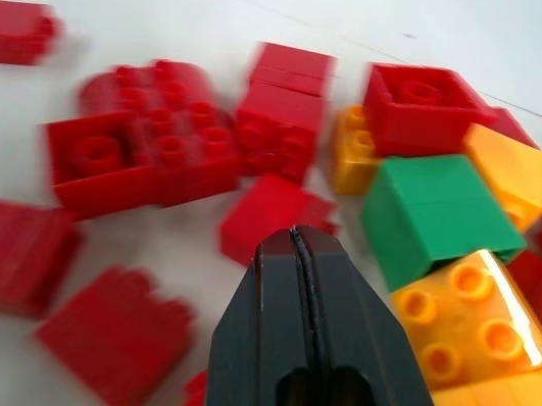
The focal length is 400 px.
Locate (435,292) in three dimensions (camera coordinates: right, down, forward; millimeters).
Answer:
(44, 24, 107)

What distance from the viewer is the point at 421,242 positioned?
0.114m

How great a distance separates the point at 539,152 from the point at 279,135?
0.315 feet

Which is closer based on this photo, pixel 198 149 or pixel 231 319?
pixel 231 319

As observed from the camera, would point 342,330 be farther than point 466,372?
No

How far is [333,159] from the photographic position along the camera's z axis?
163 millimetres

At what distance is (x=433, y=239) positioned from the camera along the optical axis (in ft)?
0.376

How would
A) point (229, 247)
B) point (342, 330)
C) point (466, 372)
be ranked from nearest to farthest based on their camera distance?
1. point (342, 330)
2. point (466, 372)
3. point (229, 247)

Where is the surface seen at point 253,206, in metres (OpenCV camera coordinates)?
(-0.006, 0.001, 0.132)

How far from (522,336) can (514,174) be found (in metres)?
0.066

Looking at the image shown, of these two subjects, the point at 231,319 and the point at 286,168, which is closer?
the point at 231,319

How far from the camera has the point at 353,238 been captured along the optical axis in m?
0.147

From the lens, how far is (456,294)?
102 millimetres

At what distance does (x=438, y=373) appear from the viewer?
0.316 feet

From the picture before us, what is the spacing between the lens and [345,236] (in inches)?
5.79

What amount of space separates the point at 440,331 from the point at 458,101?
83 millimetres

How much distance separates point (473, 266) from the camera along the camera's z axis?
4.10 inches

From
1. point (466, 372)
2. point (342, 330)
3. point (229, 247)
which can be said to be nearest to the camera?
point (342, 330)

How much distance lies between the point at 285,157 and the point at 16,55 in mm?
135

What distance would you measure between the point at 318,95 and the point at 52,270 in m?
0.108

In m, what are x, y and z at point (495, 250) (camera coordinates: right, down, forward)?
(0.064, 0.014, 0.114)

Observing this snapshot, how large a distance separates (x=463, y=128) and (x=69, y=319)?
13.3 centimetres

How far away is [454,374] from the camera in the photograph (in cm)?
9.5
